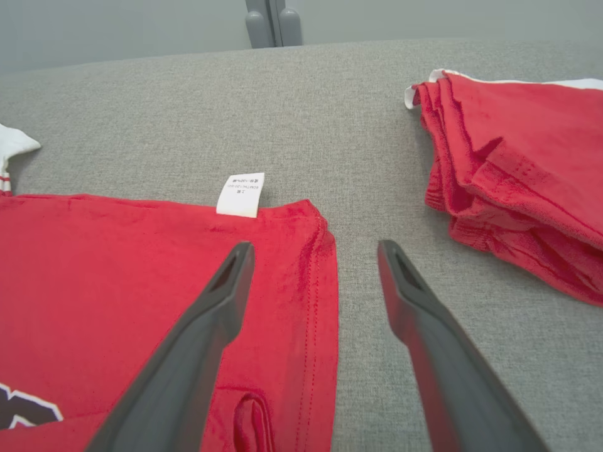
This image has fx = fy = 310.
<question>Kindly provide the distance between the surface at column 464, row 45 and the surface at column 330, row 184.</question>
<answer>A string stretched from the surface at column 464, row 45 to the surface at column 330, row 184 would measure 21.9 cm.</answer>
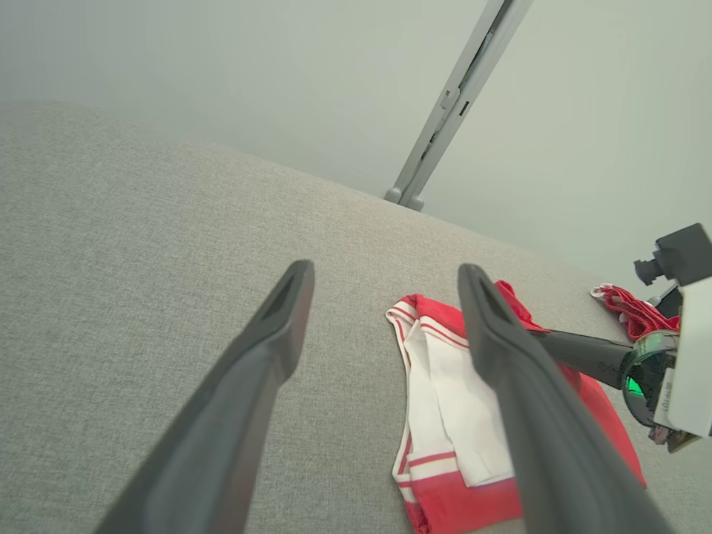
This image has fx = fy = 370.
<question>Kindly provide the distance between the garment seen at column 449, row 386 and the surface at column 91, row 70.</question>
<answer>A string stretched from the garment seen at column 449, row 386 to the surface at column 91, row 70 would measure 88.8 cm.</answer>
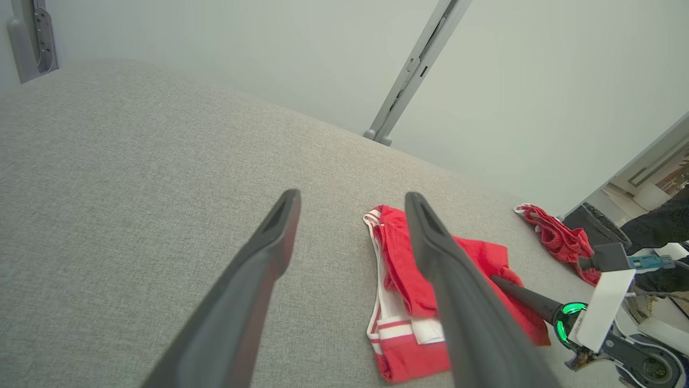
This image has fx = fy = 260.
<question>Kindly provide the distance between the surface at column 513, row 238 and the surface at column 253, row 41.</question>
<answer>A string stretched from the surface at column 513, row 238 to the surface at column 253, row 41 would measure 79.9 cm.</answer>
